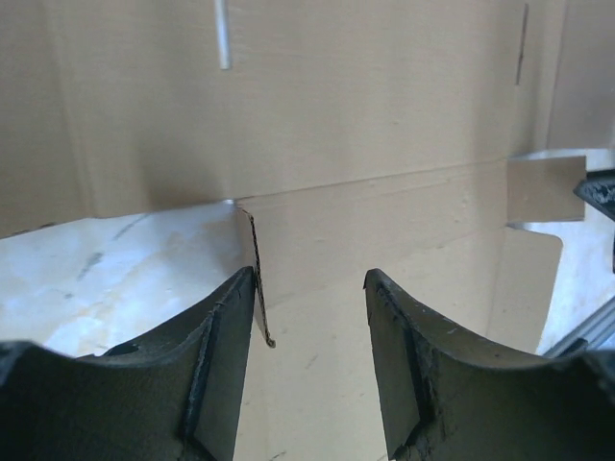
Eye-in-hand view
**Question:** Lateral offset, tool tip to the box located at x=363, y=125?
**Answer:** Probably 1.1 inches to the right.

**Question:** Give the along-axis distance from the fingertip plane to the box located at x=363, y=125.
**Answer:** 4.4 inches.

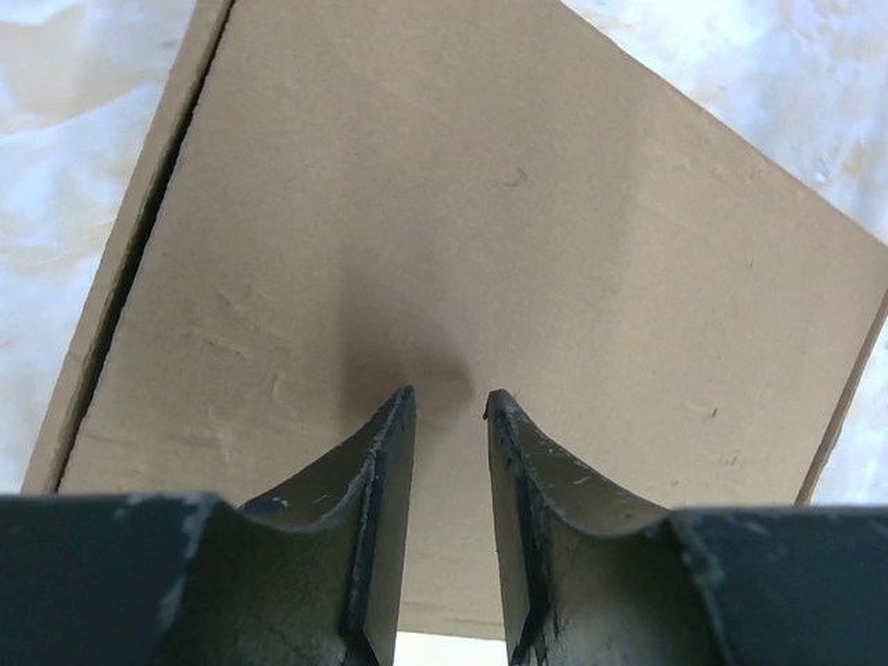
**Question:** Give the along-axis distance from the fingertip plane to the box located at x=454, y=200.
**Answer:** 1.8 inches.

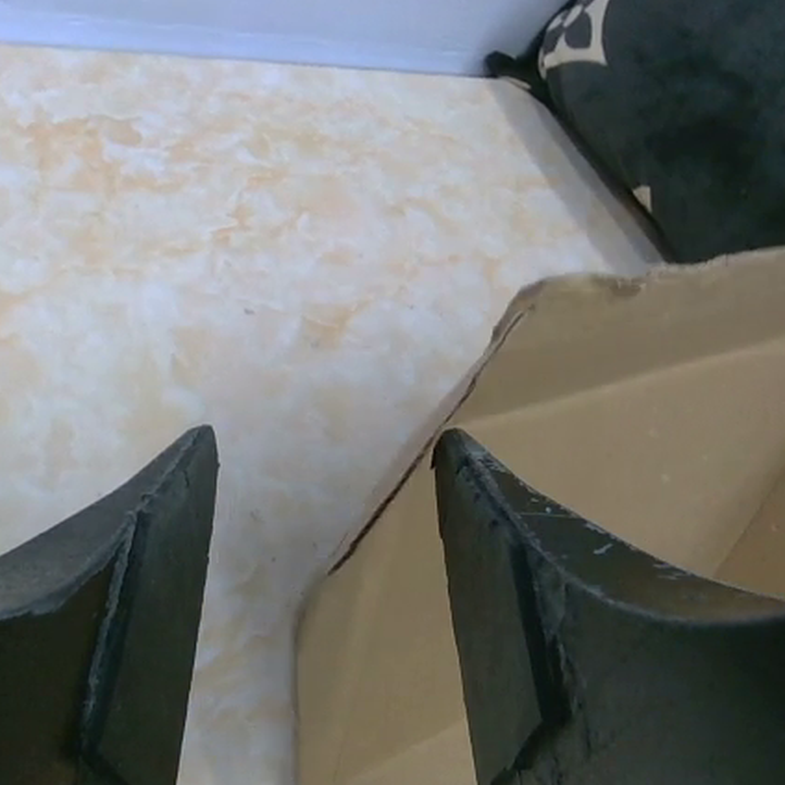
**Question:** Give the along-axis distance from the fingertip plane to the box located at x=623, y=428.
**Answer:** 2.4 inches.

